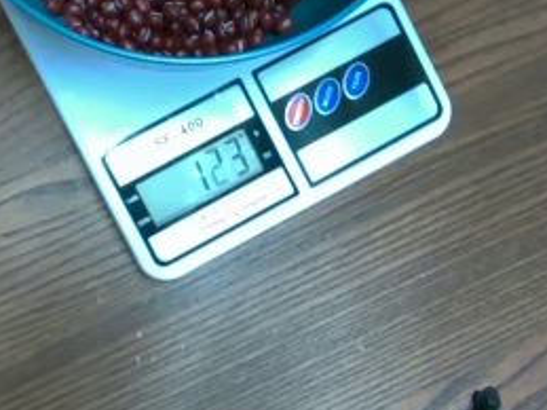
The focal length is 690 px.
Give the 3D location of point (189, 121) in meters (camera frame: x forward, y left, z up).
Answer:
(0.289, 0.036, 0.035)

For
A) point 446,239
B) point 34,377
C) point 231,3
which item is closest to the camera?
point 231,3

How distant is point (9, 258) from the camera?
0.287 meters

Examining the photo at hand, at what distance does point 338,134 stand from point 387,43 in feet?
0.146

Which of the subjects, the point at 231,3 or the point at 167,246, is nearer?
the point at 231,3

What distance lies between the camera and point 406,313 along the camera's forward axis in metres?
0.322

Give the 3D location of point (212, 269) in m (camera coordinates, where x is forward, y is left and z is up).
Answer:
(0.305, 0.028, -0.029)

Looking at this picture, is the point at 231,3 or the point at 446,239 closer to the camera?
the point at 231,3

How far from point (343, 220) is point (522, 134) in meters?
0.093

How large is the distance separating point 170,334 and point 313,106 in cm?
11.7

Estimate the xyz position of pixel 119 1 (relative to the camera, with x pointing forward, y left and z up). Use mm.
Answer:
(248, 57, 76)

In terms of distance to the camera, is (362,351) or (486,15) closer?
(362,351)

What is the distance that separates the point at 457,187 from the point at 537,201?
0.037 metres

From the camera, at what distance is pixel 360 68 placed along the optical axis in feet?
1.007

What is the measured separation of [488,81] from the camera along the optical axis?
0.340m

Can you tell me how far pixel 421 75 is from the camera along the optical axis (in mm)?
314

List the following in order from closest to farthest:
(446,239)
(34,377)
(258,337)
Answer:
1. (34,377)
2. (258,337)
3. (446,239)

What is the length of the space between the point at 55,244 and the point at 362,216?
0.451 ft

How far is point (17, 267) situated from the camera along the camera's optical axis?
0.287 meters

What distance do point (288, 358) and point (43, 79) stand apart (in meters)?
0.161

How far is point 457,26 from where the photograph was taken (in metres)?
0.339

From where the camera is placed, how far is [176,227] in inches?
11.32

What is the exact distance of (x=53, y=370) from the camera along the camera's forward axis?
287mm
